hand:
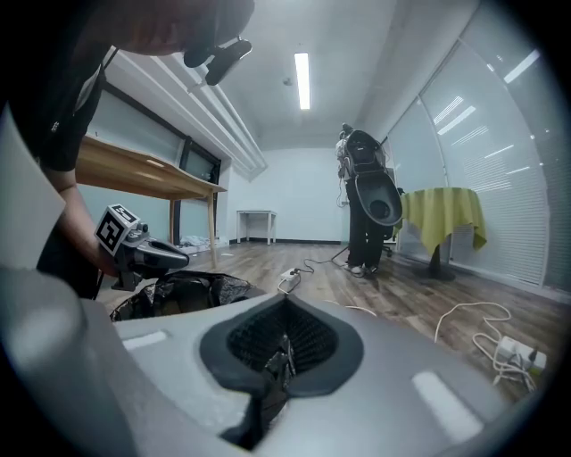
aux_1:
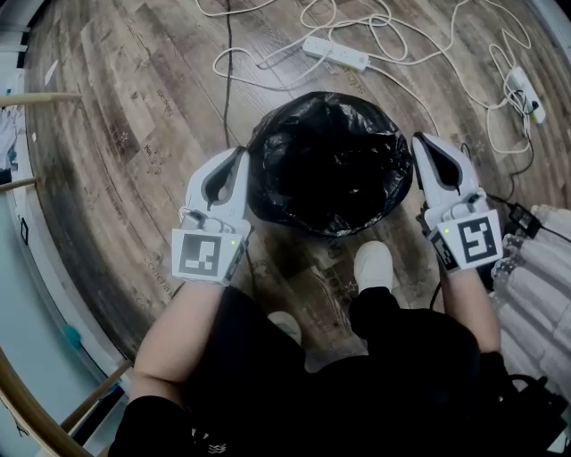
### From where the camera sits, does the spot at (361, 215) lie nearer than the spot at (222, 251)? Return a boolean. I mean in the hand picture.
true

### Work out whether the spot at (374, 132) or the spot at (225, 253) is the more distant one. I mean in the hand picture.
the spot at (374, 132)

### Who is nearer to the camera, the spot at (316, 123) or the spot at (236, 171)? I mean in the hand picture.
the spot at (236, 171)

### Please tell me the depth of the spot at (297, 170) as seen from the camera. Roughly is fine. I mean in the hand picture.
~11 ft

